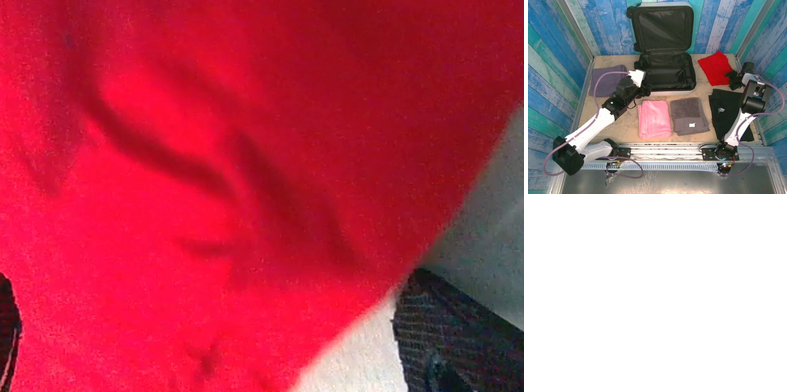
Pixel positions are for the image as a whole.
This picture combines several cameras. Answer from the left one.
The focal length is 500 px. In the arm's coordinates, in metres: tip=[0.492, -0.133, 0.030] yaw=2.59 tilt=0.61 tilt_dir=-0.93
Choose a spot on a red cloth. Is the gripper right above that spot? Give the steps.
Red cloth: pixel (174, 79)
Where the gripper would land: (234, 273)
Offset right in the image: about -0.012 m
Offset up in the image: about 0.039 m
Image right, in the arm's axes = (cos(yaw), sin(yaw)) = (cos(2.59), sin(2.59)) = (-0.852, 0.524)
Image up, in the arm's axes = (-sin(yaw), cos(yaw)) = (-0.524, -0.852)
Move = offset right * image right + offset up * image up = -0.012 * (-0.852, 0.524) + 0.039 * (-0.524, -0.852) = (-0.010, -0.040) m
Goal = tip + move = (0.492, -0.133) + (-0.010, -0.040) = (0.482, -0.173) m
Distance to move = sqrt((-0.010)^2 + (-0.040)^2) = 0.041 m
Lined up (within 0.02 m)? 0.041 >= 0.02, so no
